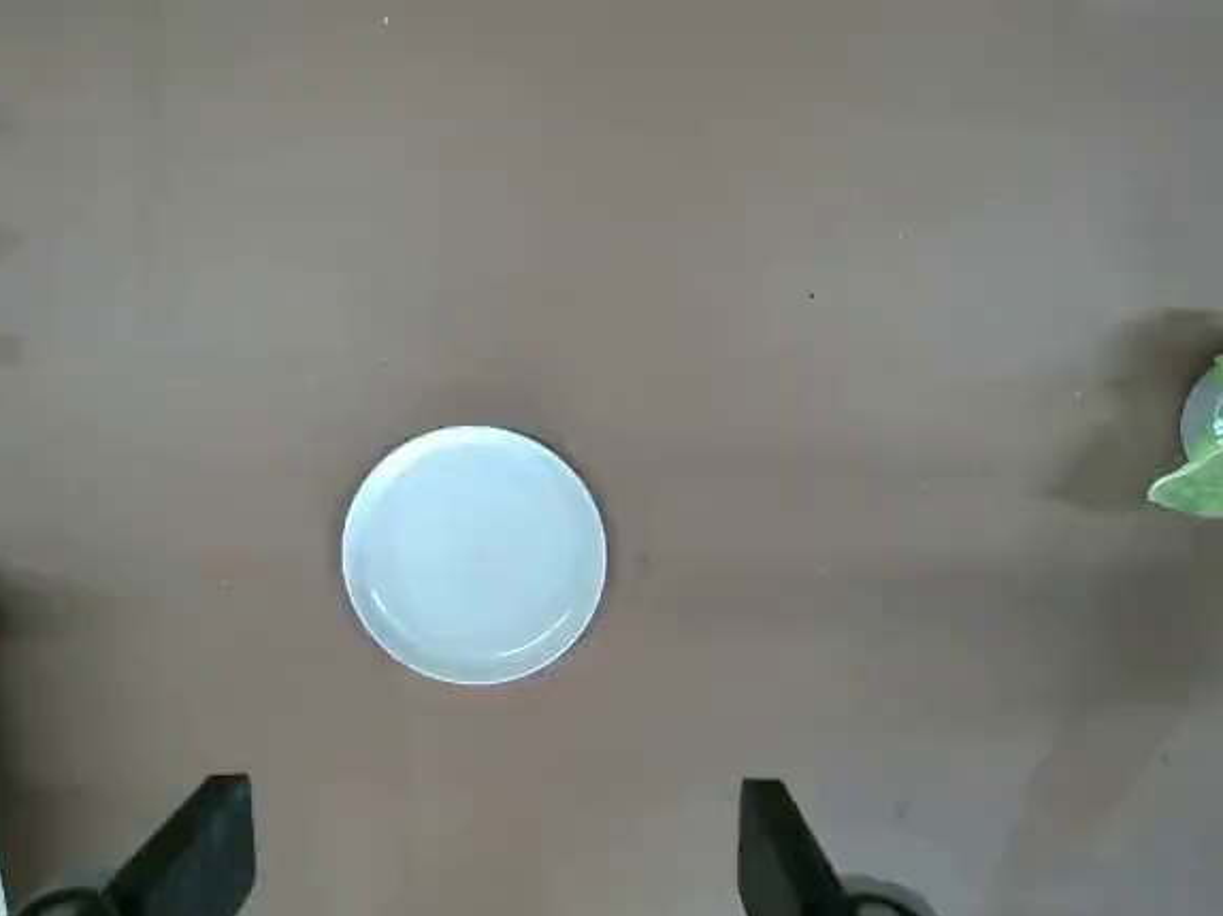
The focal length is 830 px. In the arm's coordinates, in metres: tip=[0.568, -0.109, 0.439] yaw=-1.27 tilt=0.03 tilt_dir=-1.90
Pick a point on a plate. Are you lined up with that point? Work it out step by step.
Plate: pixel (471, 533)
Where the gripper would land: (529, 508)
Offset right in the image ≈ -0.041 m
Offset up in the image ≈ -0.018 m
Image right, in the arm's axes = (cos(yaw), sin(yaw)) = (cos(-1.27), sin(-1.27)) = (0.296, -0.955)
Image up, in the arm's axes = (-sin(yaw), cos(yaw)) = (0.955, 0.296)
Move = offset right × image right + offset up × image up = -0.041 × (0.296, -0.955) + (-0.018) × (0.955, 0.296) = (-0.029, 0.034) m
New position = tip + move = (0.568, -0.109) + (-0.029, 0.034) = (0.539, -0.075) m
Length of the move = √((-0.029)² + 0.034²) = 0.045 m
Lined up (within 0.02 m)? 0.045 ≥ 0.02, so no
